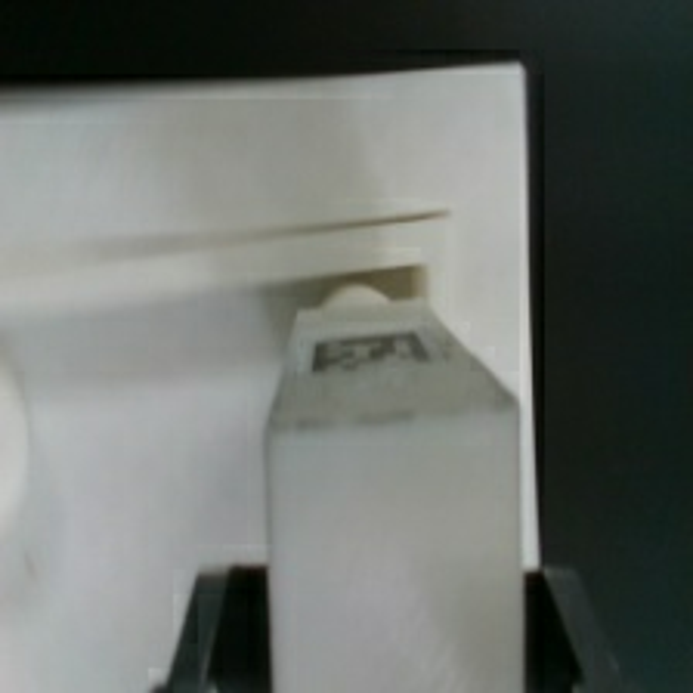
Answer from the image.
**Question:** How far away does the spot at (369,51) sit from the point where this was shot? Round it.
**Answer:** 15 centimeters

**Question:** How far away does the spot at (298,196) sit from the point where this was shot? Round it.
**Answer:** 13 centimeters

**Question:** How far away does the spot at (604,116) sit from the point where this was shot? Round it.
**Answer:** 16 centimeters

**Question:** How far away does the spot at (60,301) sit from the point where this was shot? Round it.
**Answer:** 12 centimeters

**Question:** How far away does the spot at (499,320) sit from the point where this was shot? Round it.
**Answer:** 13 centimeters

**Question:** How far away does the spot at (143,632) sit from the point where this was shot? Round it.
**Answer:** 15 centimeters

